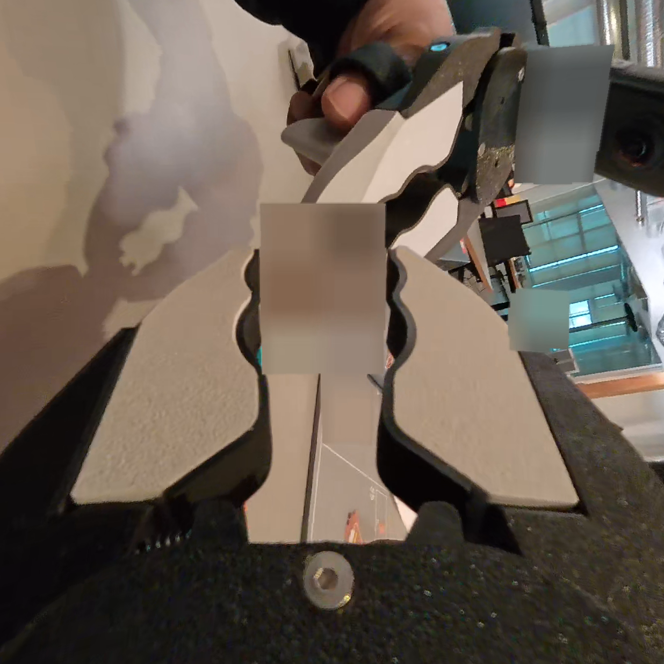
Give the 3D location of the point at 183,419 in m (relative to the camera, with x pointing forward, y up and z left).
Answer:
(0.075, -0.014, 0.025)

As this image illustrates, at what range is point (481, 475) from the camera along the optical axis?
6.9cm

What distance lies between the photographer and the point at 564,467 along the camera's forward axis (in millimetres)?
70

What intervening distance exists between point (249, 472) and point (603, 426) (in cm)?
6.0

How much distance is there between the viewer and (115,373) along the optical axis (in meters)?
0.082

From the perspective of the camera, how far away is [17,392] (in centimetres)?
15.8

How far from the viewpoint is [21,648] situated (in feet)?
0.157

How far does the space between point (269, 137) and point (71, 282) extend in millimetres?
244

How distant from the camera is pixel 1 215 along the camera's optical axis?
16.2 cm

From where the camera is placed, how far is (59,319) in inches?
6.92

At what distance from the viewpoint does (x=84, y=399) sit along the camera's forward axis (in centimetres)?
7.7

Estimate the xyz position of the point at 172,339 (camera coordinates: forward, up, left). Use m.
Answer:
(0.090, -0.001, 0.033)

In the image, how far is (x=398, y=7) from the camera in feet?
0.652

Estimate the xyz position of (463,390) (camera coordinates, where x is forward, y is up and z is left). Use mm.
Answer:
(82, -10, -24)
